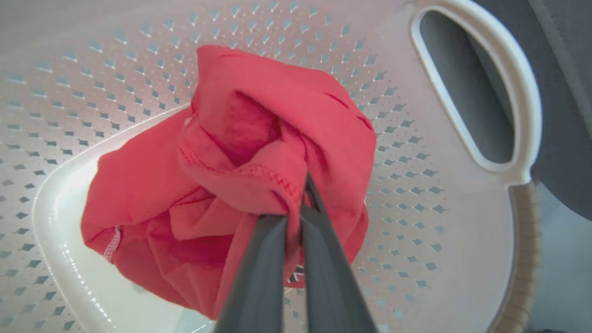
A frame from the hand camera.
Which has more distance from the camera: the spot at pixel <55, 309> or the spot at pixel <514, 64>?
I think the spot at pixel <55, 309>.
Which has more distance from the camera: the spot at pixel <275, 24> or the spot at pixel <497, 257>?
I think the spot at pixel <275, 24>.
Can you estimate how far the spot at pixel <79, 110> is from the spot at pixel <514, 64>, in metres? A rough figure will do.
Best guess: 0.23 metres.
